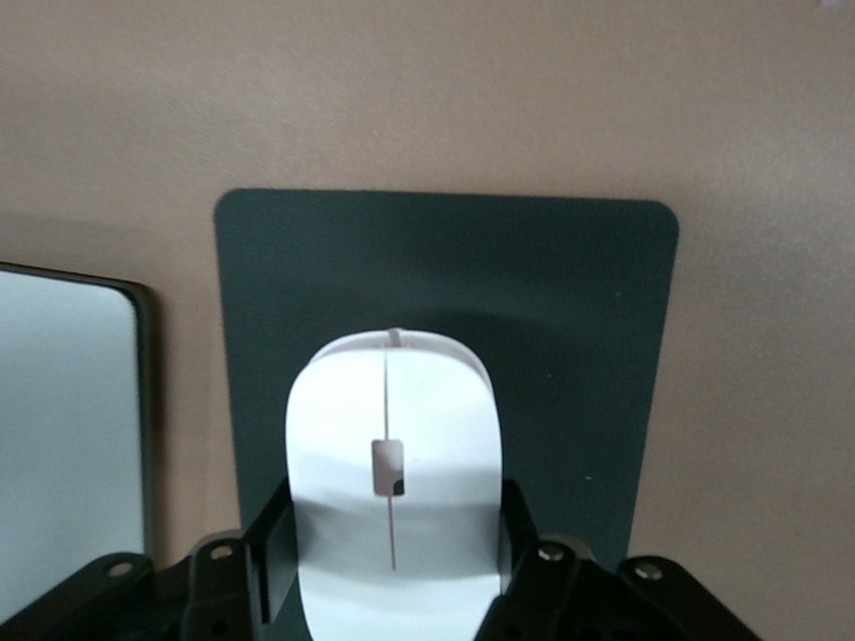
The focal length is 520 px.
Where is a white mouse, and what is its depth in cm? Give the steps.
Position in the image: (393, 441)
Edges: (290, 485), (500, 485)
Apparent span = 500 − 290 = 210 px
True span ≈ 5.5 cm
Distance from the camera = focal length × true span ÷ apparent span = 520 × 5.5 ÷ 210 = 13.6 cm
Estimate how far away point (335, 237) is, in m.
0.187
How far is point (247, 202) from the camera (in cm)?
18.5
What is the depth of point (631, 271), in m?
0.185
